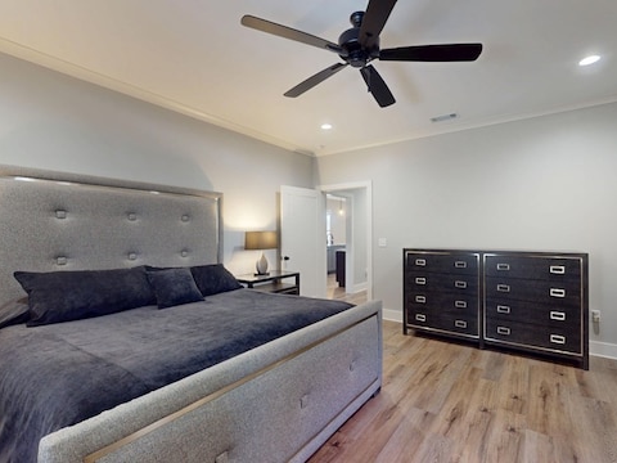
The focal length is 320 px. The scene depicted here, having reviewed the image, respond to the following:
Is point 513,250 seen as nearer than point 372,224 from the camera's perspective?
Yes

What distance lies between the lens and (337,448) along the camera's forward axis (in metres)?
1.88

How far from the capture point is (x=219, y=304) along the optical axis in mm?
2542

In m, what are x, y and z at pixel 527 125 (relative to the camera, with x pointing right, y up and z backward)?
(2.46, 1.19, -3.48)

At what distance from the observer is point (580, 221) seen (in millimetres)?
3187

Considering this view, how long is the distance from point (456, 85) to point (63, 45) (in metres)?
3.13

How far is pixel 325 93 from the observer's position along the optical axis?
10.1 ft

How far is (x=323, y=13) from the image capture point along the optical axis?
6.55ft

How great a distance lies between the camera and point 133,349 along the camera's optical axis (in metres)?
1.52

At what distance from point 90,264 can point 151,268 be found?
0.43 m

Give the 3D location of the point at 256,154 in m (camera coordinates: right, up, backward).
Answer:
(-0.68, 1.02, -4.35)

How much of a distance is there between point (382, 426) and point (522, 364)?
1.81 meters

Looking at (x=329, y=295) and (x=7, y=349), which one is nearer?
(x=7, y=349)

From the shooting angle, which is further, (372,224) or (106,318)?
(372,224)

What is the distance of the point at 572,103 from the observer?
3162 millimetres

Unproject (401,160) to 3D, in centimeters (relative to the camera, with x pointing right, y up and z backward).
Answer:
(131, 99, -442)

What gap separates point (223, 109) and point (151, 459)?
326 centimetres

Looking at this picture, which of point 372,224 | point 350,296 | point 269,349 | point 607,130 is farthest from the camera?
point 350,296

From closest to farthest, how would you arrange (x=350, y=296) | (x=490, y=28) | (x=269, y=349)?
(x=269, y=349) < (x=490, y=28) < (x=350, y=296)

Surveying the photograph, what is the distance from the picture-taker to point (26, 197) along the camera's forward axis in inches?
95.7

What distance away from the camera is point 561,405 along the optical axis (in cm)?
224

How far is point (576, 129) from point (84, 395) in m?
4.42

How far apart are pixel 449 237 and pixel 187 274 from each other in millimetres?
3086
